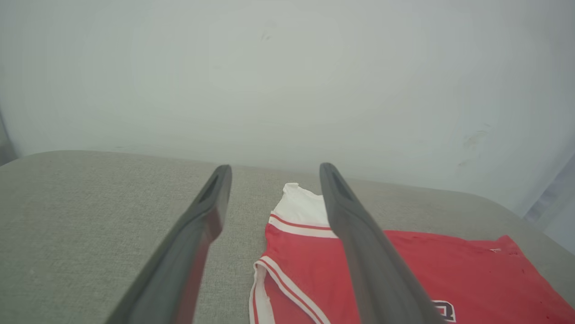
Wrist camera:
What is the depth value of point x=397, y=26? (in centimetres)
53.4 cm, roughly.

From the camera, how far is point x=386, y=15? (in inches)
That's 20.4 in.

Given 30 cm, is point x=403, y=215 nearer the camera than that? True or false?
false

